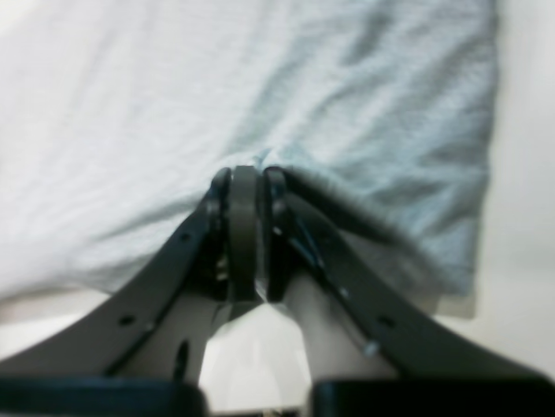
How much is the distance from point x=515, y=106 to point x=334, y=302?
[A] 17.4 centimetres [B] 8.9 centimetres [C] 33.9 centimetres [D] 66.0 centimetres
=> [A]
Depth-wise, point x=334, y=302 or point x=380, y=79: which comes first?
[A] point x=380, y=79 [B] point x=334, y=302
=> [B]
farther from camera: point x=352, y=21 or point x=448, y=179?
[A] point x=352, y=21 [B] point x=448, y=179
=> [A]
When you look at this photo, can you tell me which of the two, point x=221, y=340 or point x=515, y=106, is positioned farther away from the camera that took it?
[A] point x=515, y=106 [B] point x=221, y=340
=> [B]
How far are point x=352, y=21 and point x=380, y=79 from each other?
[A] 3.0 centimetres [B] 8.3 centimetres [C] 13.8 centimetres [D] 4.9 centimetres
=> [D]
